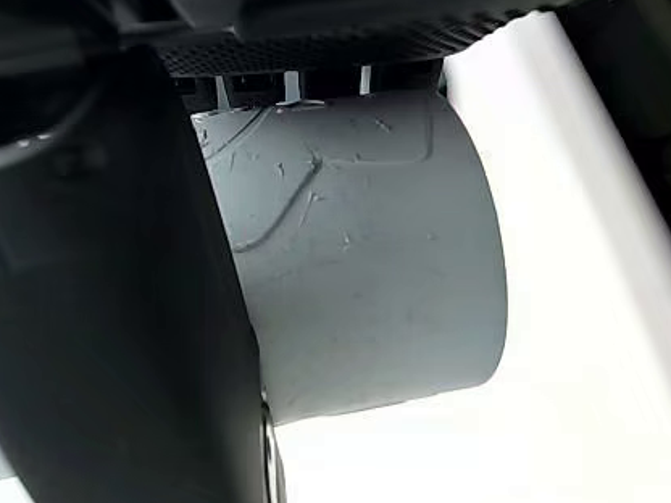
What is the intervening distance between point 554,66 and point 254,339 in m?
0.478

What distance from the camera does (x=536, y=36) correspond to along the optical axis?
486mm

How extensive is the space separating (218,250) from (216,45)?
0.108 ft

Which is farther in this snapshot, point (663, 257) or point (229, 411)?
point (663, 257)

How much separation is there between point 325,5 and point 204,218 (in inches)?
1.17

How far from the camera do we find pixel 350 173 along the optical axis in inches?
3.85

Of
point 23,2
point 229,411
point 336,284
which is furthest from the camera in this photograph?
point 336,284

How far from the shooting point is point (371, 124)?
0.101 meters

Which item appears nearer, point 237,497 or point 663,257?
point 237,497

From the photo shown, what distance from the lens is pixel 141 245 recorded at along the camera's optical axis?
0.051 metres

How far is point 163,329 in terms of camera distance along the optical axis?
0.179 ft

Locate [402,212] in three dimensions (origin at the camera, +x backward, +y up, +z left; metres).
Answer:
(-0.099, 0.008, -0.013)

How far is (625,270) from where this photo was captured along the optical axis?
387 millimetres

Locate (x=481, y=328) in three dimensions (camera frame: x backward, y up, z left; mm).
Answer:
(-106, -15, -30)

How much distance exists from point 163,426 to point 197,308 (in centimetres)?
1.4

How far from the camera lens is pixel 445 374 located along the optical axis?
10.7cm

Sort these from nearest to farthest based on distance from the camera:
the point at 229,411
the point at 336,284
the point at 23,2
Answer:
the point at 23,2 < the point at 229,411 < the point at 336,284

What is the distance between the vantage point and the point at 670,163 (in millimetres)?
450

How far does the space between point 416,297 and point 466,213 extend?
20 millimetres

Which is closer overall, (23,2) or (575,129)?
(23,2)

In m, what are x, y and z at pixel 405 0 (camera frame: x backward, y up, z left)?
(-0.051, 0.027, -0.007)

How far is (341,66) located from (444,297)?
0.165ft

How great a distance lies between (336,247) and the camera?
0.314 ft
